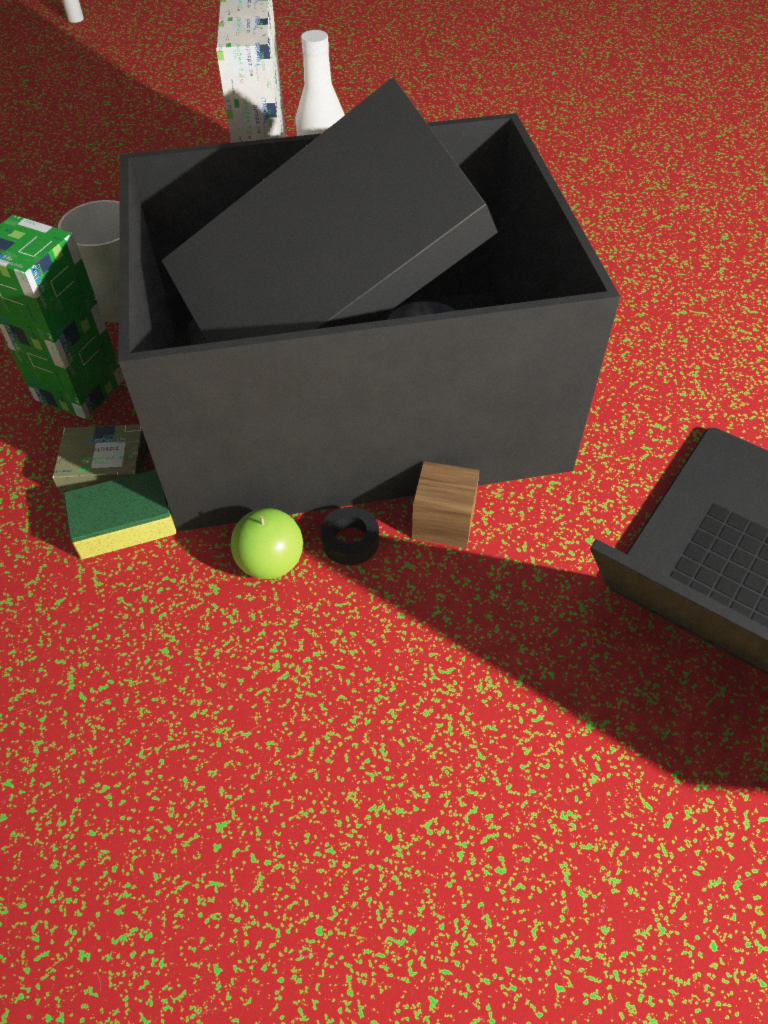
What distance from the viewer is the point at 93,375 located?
34.62 inches

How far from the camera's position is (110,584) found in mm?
768

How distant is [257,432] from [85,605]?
227mm

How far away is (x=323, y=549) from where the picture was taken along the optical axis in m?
0.79

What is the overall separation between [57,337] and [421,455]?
37.4 cm

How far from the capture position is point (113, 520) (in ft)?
2.52

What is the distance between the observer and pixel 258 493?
2.563ft

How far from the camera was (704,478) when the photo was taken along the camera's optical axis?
2.704 ft

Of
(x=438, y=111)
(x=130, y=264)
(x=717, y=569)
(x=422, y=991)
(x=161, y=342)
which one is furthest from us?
(x=438, y=111)

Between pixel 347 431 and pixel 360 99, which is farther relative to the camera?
pixel 360 99

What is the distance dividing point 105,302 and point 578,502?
58.8 cm

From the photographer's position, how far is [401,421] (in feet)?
2.43

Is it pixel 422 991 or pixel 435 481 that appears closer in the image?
pixel 422 991

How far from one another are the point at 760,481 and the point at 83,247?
0.75 metres

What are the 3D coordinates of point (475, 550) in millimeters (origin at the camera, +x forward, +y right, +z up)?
(788, 87, -37)

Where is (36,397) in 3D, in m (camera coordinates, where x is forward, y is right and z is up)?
(0.907, -0.380, 0.125)

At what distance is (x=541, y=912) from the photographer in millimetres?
597
